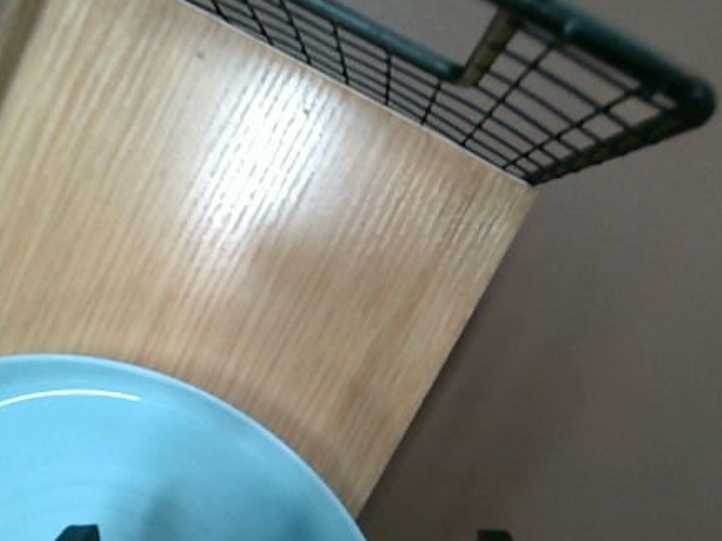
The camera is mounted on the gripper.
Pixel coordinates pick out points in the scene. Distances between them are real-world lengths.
Query: Give me the direct distance from the spot at (143, 465) to the spot at (403, 296). Say it as you would aloud.
Result: nine centimetres
Query: If I'm looking through this camera, how far away is the spot at (452, 159)? Say it as you would aloud.
Result: eighteen centimetres
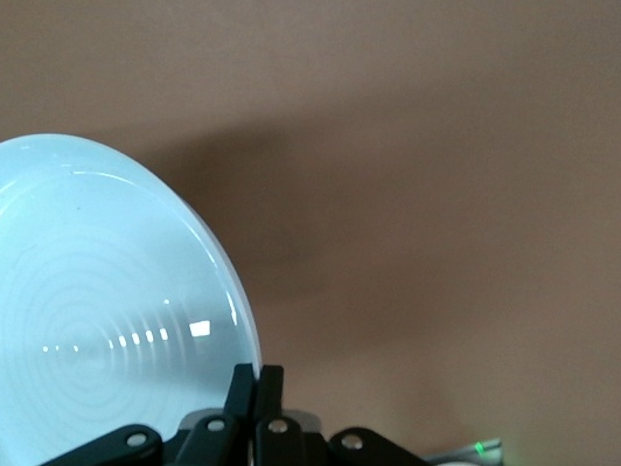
Query: Give me the direct distance from the spot at (299, 422) to the spot at (281, 206). Say it as you would aloud.
Result: thirty-eight centimetres
Query: If I'm looking through this camera, how far away is the spot at (299, 422)? Say it as you would aloud.
Result: thirteen centimetres
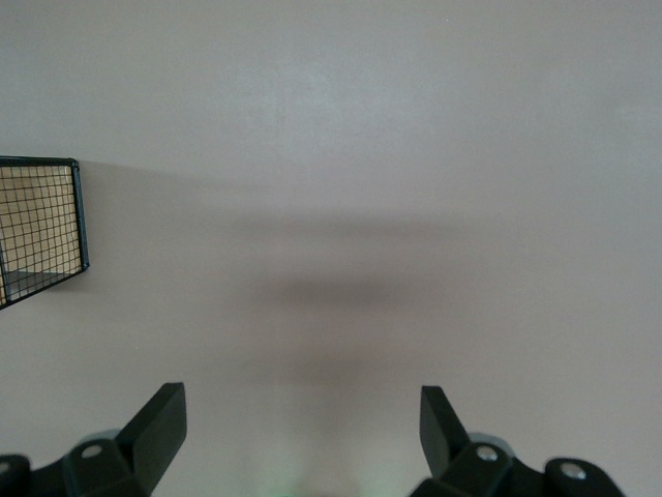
Query: Give me the direct distance from the spot at (643, 23) to the spot at (611, 159). Say it as you would aloud.
Result: seventeen centimetres
Query: If I'm looking through this camera, how far away is the spot at (643, 23)? Say it as you would aloud.
Result: fifty-one centimetres
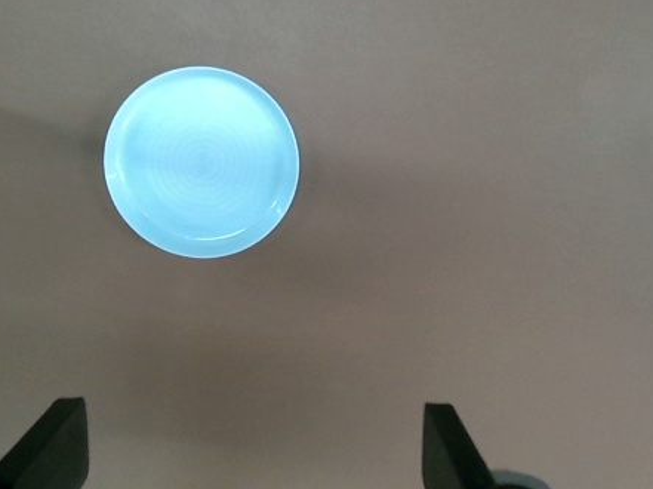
Query: Give me the direct distance from the spot at (591, 209) to the spot at (154, 39). Say it as you would aloud.
Result: forty-eight centimetres
Query: If I'm looking through this camera, how far away is the spot at (154, 39)? Say it as you would aloud.
Result: fifty-two centimetres
